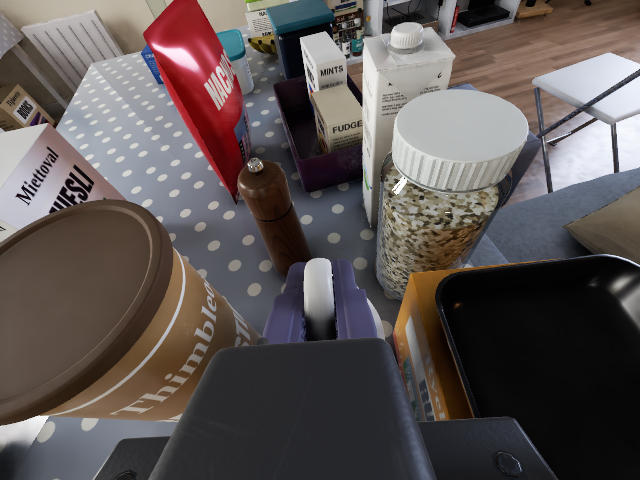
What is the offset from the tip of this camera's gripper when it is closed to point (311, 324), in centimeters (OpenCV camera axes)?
(-0.4, 1.4, -5.3)

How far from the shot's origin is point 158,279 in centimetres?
12.0

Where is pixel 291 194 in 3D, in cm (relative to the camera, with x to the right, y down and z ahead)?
(-4.9, -7.8, 47.5)

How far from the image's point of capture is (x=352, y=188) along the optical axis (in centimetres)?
46.5

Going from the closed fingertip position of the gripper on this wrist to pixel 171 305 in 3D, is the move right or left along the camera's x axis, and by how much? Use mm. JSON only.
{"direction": "left", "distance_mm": 72}

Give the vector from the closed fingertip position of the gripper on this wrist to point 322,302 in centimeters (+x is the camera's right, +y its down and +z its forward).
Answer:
(0.0, 0.6, -5.2)

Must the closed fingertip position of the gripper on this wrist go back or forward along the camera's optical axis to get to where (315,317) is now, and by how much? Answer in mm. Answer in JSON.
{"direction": "back", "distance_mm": 54}

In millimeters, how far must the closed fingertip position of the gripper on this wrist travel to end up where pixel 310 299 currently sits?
52

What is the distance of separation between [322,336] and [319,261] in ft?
0.113

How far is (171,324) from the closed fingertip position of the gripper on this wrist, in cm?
8.2

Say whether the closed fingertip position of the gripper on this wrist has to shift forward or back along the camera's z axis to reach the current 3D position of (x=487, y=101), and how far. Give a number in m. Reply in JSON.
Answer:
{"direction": "forward", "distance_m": 0.034}

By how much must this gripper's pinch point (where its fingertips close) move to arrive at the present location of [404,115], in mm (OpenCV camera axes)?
(61, -111, 37)

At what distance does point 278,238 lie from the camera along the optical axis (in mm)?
311

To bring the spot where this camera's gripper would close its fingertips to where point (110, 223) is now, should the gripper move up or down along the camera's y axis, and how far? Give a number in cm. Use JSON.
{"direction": "up", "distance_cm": 2.9}

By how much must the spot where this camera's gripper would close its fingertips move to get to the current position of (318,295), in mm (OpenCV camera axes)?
(-1, 3, -51)

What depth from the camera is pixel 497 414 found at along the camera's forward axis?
0.147 m

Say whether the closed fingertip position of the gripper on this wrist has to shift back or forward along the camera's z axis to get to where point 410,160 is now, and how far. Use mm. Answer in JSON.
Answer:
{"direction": "forward", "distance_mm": 26}

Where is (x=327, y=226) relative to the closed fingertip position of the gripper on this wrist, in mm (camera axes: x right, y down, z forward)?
(11, -41, 259)
